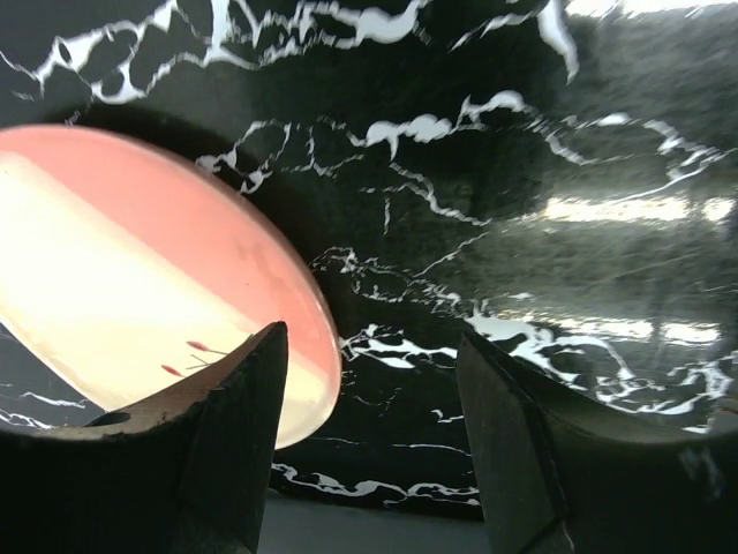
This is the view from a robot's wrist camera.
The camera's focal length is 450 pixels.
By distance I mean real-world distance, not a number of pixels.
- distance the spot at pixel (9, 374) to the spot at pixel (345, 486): 26.5 centimetres
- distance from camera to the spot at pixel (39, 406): 35.5 centimetres
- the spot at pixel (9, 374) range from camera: 33.5 centimetres
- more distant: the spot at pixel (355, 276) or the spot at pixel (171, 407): the spot at pixel (355, 276)
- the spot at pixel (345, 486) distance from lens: 30.9 centimetres
